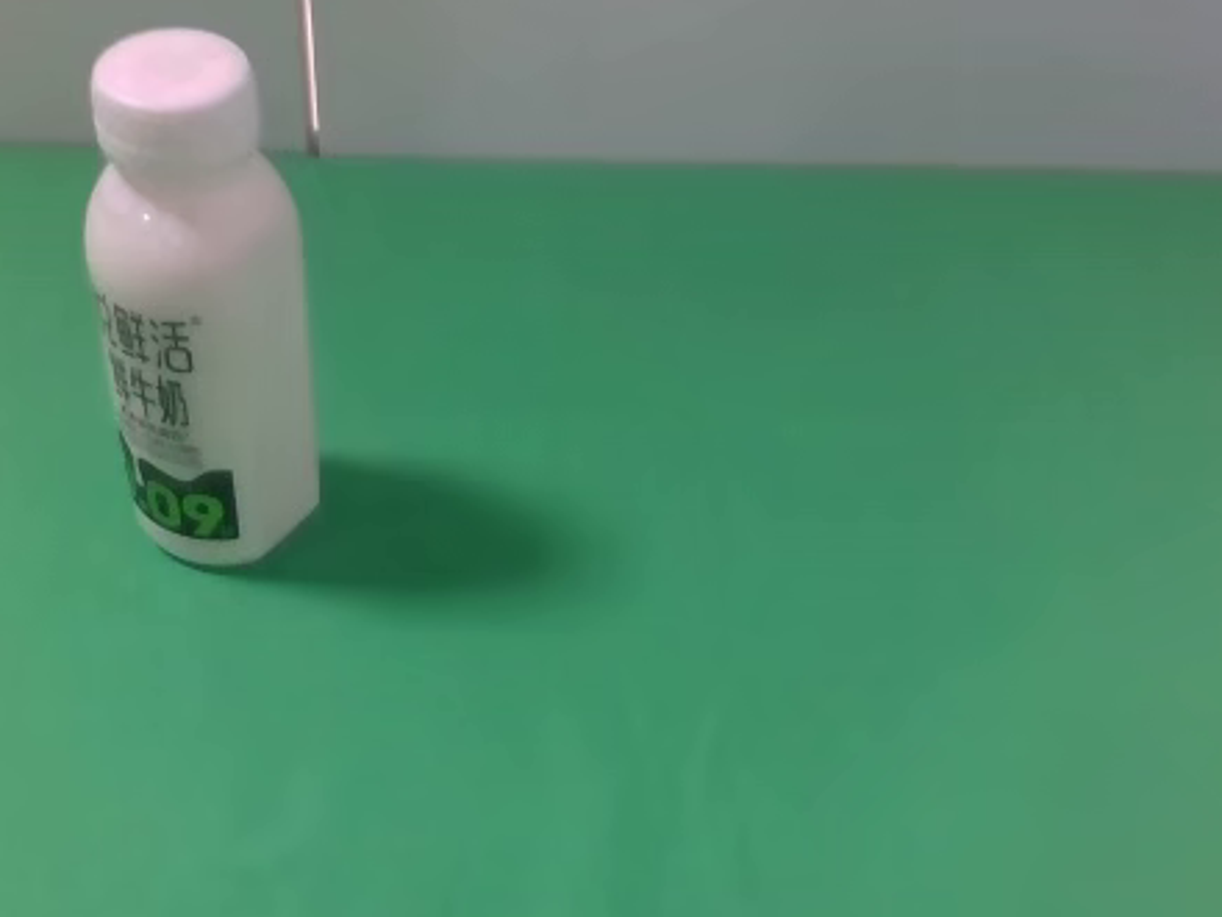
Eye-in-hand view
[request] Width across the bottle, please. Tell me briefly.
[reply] Probably around 5.5 centimetres.
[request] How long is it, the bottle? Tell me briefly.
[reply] Roughly 15.5 centimetres at its longest.
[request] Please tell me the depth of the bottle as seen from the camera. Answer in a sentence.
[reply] I'd say 43.5 centimetres.
